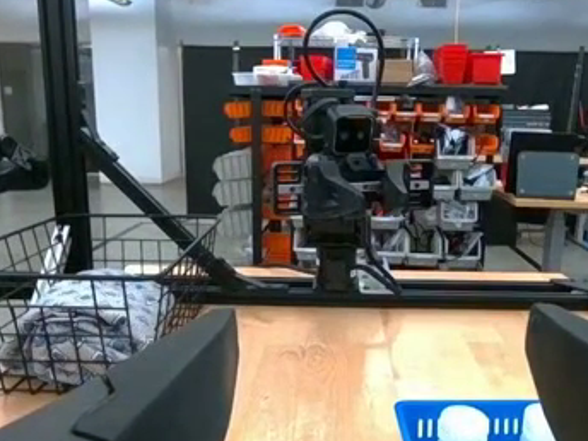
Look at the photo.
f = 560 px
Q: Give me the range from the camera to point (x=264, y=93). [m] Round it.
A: 2.62
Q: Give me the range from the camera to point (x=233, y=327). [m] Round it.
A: 0.10
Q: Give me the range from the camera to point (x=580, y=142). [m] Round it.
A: 2.11
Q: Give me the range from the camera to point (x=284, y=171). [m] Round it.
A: 0.61
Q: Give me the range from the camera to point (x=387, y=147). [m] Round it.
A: 2.30
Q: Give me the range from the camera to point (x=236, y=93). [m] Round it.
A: 2.76
